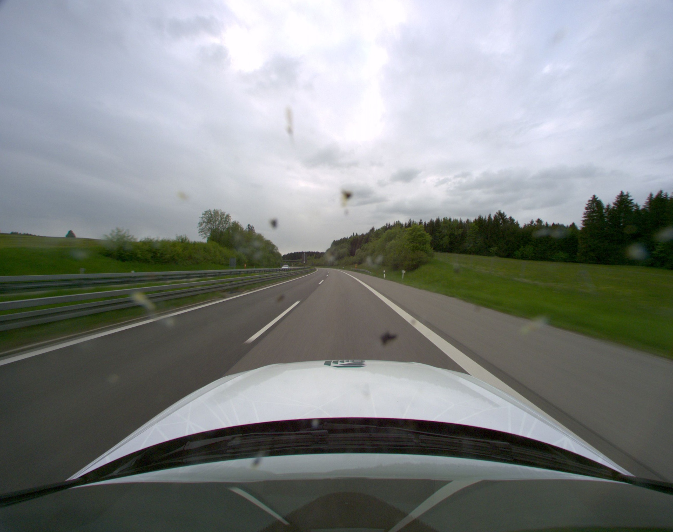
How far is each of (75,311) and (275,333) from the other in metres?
5.21

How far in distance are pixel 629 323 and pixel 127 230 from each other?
51.2 meters

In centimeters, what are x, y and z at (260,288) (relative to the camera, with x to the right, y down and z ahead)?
(-614, 176, 1903)

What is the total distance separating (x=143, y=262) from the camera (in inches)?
1608

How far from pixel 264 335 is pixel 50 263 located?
121 ft

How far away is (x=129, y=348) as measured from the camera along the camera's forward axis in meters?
4.95

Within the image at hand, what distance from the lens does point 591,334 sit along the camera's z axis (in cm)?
520

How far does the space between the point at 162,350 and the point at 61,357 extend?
164 cm

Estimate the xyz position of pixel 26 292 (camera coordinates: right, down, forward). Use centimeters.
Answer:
(-890, 78, 711)

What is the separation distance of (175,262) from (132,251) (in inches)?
424

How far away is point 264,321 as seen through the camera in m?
7.19

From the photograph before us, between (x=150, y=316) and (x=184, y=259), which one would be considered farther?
(x=184, y=259)

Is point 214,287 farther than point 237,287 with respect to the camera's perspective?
No

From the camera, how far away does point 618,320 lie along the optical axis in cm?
528

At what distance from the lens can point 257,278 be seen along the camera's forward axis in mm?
21331

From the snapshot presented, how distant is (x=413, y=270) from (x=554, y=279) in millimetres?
15282

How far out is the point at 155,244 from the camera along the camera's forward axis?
44335mm

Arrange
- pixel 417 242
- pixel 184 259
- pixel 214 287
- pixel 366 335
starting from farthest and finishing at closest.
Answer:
pixel 184 259, pixel 417 242, pixel 214 287, pixel 366 335

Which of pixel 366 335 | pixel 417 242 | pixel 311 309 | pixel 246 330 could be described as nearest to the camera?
pixel 366 335

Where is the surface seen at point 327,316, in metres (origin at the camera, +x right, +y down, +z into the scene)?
(-0.43, 1.56, 7.61)

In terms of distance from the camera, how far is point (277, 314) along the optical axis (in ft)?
26.7

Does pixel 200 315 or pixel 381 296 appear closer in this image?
pixel 200 315

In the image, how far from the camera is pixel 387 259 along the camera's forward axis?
200 feet
